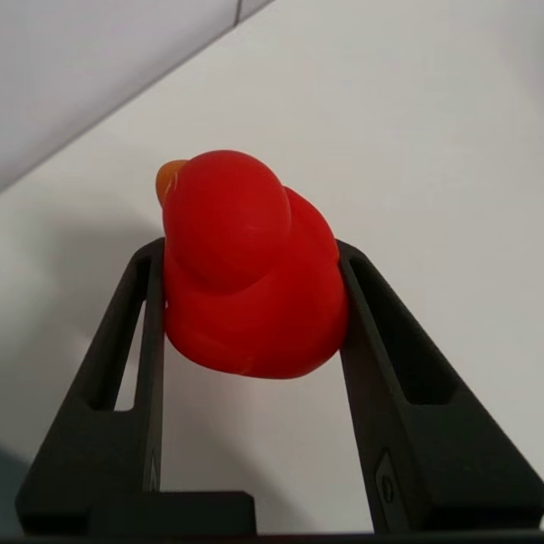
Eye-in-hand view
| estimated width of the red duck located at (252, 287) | 4 cm |
